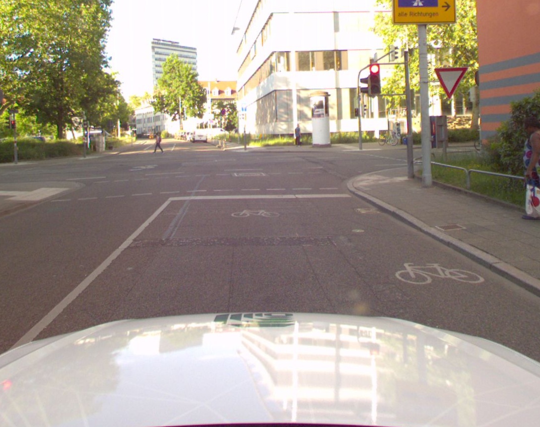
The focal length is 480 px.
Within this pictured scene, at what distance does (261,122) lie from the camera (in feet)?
191

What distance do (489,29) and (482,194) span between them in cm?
943

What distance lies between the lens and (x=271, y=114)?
1973 inches

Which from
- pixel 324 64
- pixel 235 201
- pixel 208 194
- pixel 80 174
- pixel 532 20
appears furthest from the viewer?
pixel 324 64

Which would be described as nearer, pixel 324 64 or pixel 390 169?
pixel 390 169

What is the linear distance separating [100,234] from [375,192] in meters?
6.36

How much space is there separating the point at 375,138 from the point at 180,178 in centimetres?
2891

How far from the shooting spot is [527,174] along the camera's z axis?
755 centimetres

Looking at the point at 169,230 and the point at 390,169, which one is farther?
the point at 390,169

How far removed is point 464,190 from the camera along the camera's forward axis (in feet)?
33.3

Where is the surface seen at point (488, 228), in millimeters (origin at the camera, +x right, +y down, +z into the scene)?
(3129, 175, 7261)

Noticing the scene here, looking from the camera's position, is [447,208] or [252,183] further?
[252,183]

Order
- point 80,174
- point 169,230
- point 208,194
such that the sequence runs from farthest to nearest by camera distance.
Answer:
point 80,174 → point 208,194 → point 169,230

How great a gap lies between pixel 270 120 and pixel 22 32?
2834 cm

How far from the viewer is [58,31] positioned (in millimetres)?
32662

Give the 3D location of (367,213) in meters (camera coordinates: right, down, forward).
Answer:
(1.80, -0.03, 9.25)

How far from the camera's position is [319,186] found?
13362 mm

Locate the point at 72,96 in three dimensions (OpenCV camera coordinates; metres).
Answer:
(-17.64, -10.17, 41.11)

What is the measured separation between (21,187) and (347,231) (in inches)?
473

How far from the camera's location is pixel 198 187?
1344 centimetres

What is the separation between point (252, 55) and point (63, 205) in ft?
185

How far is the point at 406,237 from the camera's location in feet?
23.8

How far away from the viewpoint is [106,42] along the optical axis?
34.0 meters
